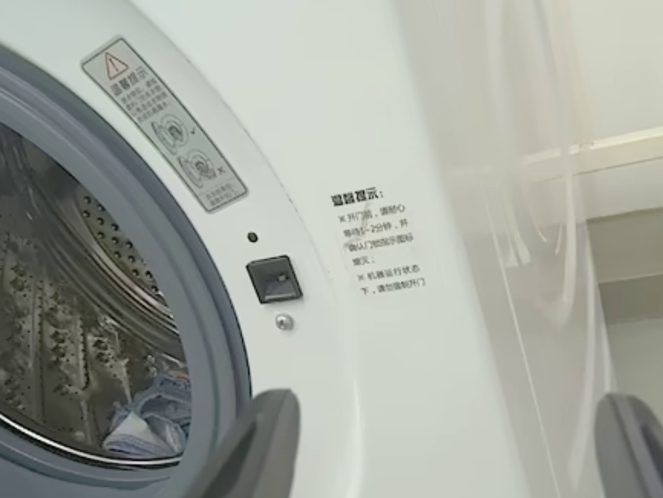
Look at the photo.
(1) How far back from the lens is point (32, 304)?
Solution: 0.742 metres.
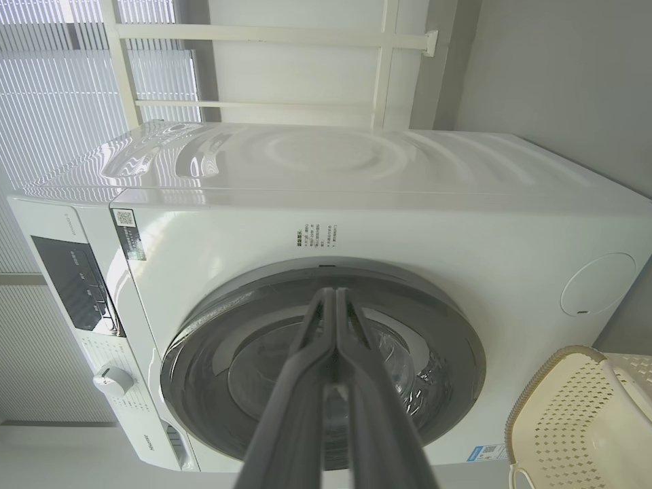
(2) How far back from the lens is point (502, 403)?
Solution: 0.561 metres.
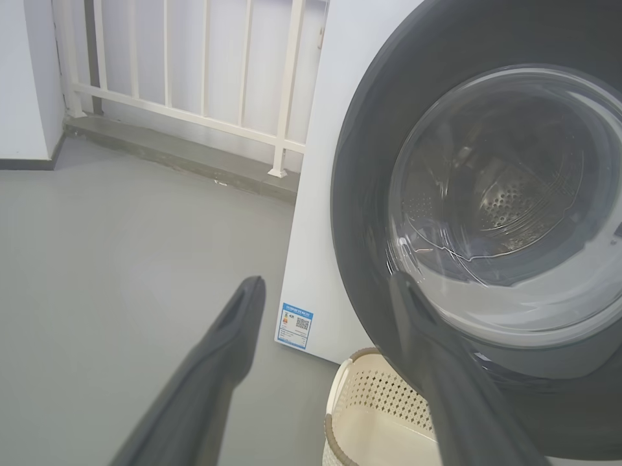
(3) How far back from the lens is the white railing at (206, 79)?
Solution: 1.206 metres.
